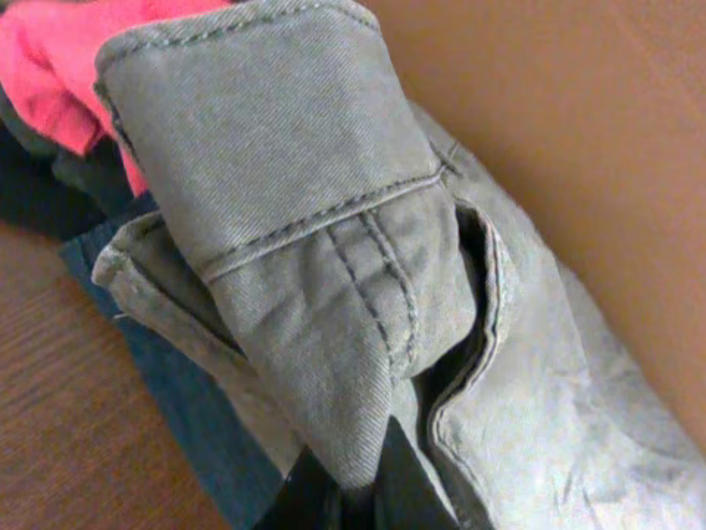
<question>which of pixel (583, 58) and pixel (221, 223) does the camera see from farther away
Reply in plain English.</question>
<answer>As for pixel (583, 58) and pixel (221, 223), the farther away is pixel (583, 58).</answer>
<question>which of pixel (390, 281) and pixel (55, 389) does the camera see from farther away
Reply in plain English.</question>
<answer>As for pixel (390, 281) and pixel (55, 389), the farther away is pixel (55, 389).</answer>
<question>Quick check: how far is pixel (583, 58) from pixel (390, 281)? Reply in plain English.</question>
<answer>The distance of pixel (583, 58) from pixel (390, 281) is about 31.9 cm.</answer>
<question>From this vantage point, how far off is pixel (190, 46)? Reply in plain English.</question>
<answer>From the lens, pixel (190, 46) is about 7.9 cm away.</answer>
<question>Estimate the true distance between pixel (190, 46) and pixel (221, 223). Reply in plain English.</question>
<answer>The distance separating pixel (190, 46) and pixel (221, 223) is roughly 3.0 cm.</answer>
